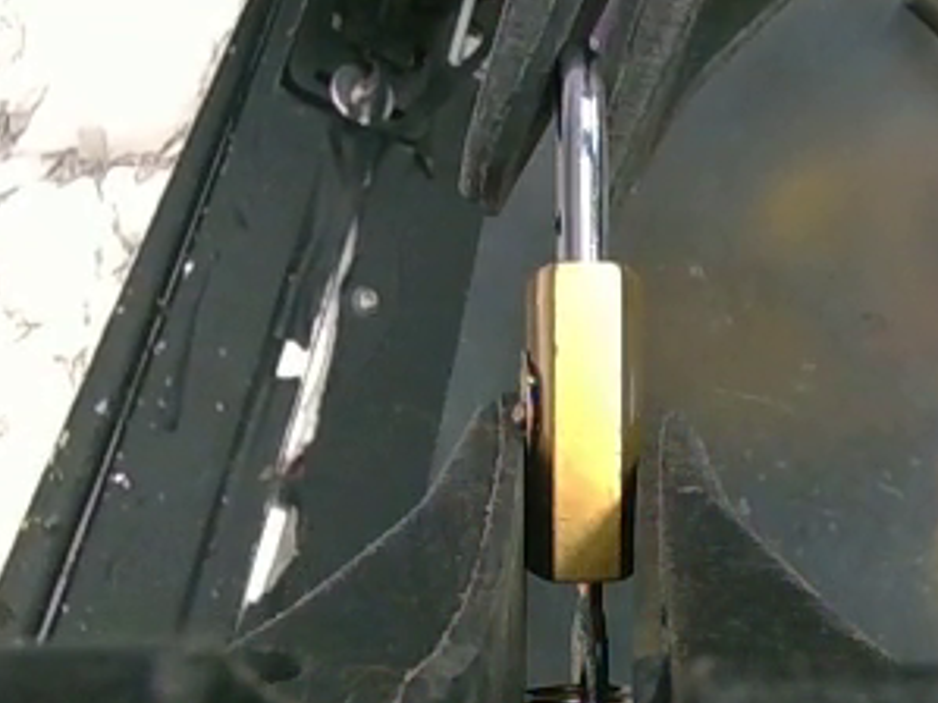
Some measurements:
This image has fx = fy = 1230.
What's the rectangular brass padlock seen at column 581, row 299's width? Use a full sentence.
The breadth of the rectangular brass padlock seen at column 581, row 299 is about 0.4 inches.

What does the rectangular brass padlock seen at column 581, row 299 measure lengthwise? Use a full sentence.
The longest visible dimension of the rectangular brass padlock seen at column 581, row 299 is 1.2 inches.

How far is the rectangular brass padlock seen at column 581, row 299 from where the picture was taken? Use a full sentence.
The camera is separated from the rectangular brass padlock seen at column 581, row 299 by 4.8 inches.

